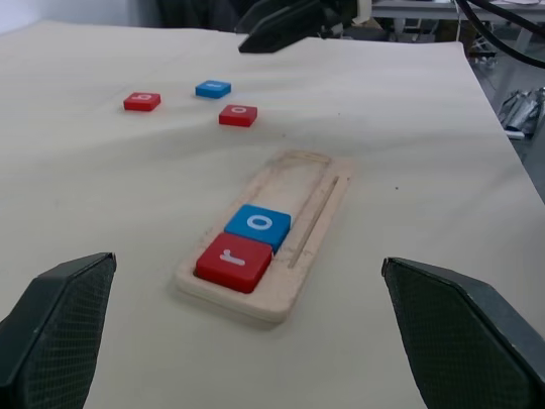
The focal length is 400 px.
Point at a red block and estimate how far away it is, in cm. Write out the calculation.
Location: (234, 263)
Edge pixels: (204, 251), (263, 271)
Size in the image = √((263 − 204)² + (271 − 251)²) = 62 px
Real size ≈ 2.9 cm
Distance from the camera = focal length × real size ÷ size in the image = 400 × 2.9 ÷ 62 = 18.7 cm
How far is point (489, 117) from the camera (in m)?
0.365
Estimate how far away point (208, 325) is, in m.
0.164
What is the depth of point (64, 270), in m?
0.081
